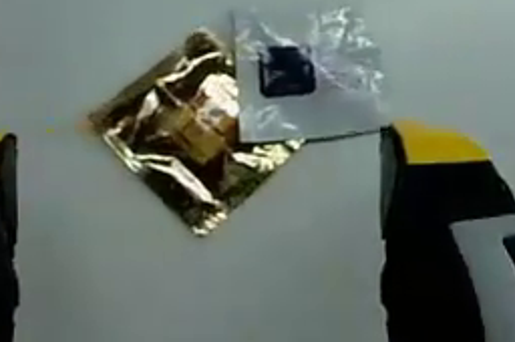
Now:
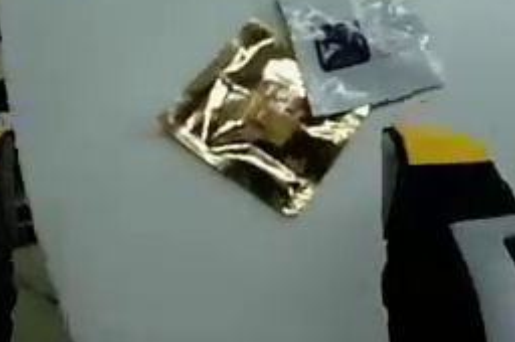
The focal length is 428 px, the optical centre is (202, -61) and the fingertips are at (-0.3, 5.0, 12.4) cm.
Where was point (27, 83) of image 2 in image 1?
out of view
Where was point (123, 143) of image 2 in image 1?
[54, 135]
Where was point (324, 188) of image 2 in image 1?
[244, 212]
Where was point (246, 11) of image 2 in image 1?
[198, 19]
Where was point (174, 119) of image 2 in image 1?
[104, 119]
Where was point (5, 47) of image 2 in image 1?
out of view
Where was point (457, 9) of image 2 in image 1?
[429, 45]
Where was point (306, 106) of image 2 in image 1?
[236, 130]
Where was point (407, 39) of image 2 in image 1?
[359, 74]
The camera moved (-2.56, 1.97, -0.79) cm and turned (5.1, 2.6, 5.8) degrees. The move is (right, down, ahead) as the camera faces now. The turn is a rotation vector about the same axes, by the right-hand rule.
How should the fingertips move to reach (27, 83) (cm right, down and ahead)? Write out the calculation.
Same point in image 1: out of view, so can't triangulate
Depth by eye ≈ 16.4 cm
Right of the camera ≈ -7.5 cm
Down from the camera ≈ 6.1 cm
Offset = (right, down, depth) - fingertips = (-7.5, 6.1, 16.4) - (-0.3, 5.0, 12.4) = (-7.2, 1.1, 4.0) cm
If I closed now, would that point be between the fingertips? no
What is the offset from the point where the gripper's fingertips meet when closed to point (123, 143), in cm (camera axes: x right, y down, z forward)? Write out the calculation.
Same point in image 1: (54, 135)
Lens distortion: too large to triangulate
Depth by eye ≈ 14.6 cm
Right of the camera ≈ -3.0 cm
Down from the camera ≈ 7.7 cm
Offset = (right, down, depth) - fingertips = (-3.0, 7.7, 14.6) - (-0.3, 5.0, 12.4) = (-2.7, 2.7, 2.2) cm
If I closed now, would that point be between the fingertips? no
